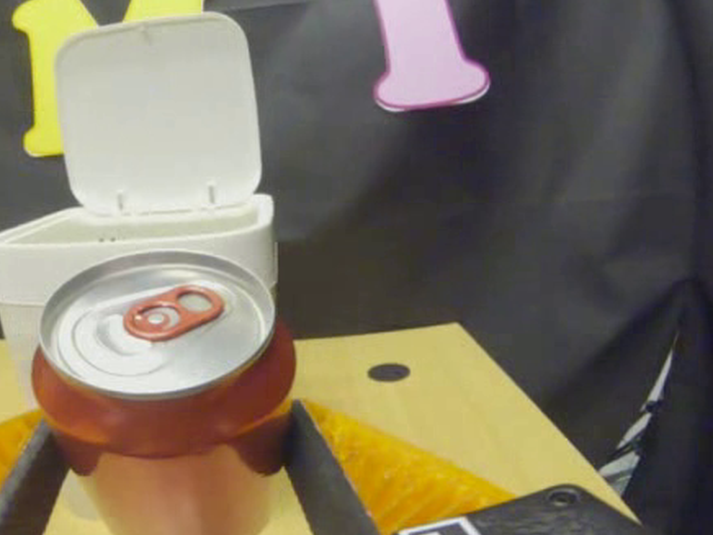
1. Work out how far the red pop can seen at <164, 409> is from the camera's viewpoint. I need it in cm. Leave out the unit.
9.9
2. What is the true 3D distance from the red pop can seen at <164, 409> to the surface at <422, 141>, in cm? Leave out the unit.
64.2
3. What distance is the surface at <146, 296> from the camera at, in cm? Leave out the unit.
11.7
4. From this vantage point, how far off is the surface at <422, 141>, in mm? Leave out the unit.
688
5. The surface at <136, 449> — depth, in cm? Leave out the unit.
9.8
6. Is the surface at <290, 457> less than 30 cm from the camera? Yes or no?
yes
